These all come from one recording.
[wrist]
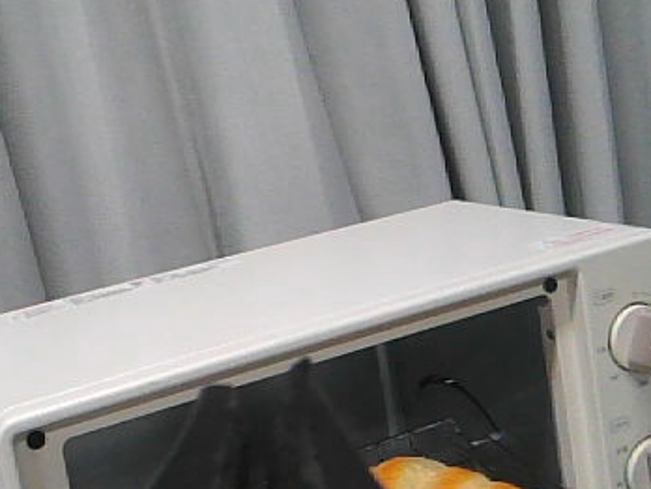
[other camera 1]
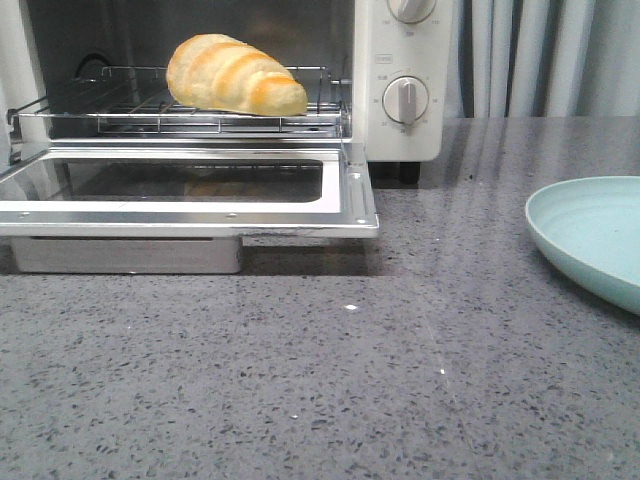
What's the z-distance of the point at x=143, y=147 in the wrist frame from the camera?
~0.718 meters.
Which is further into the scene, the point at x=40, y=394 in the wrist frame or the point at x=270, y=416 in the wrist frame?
The point at x=40, y=394 in the wrist frame.
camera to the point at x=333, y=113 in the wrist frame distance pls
~0.833 meters.
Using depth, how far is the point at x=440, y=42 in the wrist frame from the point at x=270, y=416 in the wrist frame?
~0.778 meters.
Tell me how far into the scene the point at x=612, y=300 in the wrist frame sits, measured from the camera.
~0.489 meters.
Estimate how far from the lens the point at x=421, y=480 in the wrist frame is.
~0.444 meters.
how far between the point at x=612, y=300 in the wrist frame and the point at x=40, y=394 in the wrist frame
~0.288 meters.
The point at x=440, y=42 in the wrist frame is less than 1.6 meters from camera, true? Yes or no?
Yes.
